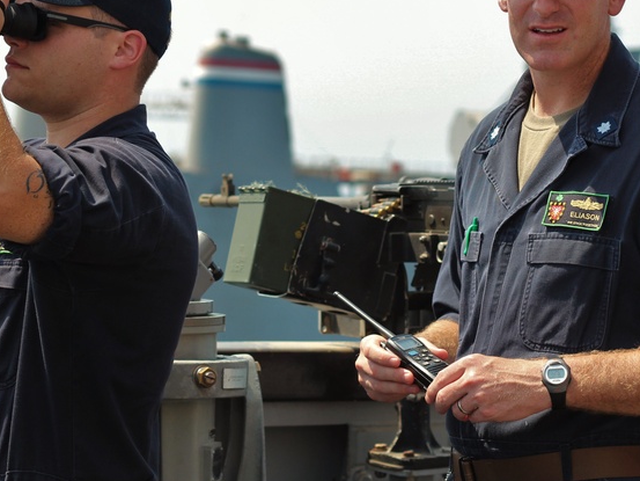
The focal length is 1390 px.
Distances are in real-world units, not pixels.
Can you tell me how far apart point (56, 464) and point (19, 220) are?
1.30 ft

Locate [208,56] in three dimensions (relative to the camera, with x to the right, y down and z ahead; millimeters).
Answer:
(-2100, -3478, 26119)

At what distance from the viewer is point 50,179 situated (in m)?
2.04

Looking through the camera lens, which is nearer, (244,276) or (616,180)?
(616,180)

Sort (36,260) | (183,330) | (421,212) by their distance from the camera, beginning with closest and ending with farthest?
1. (36,260)
2. (183,330)
3. (421,212)

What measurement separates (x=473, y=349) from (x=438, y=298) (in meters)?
0.31

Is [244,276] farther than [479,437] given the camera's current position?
Yes

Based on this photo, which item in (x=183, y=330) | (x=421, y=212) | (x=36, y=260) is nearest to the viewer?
(x=36, y=260)

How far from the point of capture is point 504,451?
229cm

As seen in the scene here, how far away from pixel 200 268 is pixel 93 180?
3.30 ft

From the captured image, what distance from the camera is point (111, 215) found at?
2.07 metres

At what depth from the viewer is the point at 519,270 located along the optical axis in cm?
231

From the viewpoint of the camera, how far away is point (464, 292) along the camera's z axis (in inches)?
98.2

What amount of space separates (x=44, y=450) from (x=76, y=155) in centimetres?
45

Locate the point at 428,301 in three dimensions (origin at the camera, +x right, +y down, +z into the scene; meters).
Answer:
(0.30, 0.17, 3.81)

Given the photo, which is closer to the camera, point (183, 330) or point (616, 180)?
point (616, 180)

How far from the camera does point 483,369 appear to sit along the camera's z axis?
7.06ft

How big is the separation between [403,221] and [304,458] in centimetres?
85

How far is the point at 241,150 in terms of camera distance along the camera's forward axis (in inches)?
1060

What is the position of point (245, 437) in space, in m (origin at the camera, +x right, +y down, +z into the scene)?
(-0.18, 0.48, 3.37)

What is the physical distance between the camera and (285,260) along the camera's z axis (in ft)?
12.1

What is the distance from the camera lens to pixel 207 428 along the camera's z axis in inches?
126

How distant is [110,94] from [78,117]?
67mm
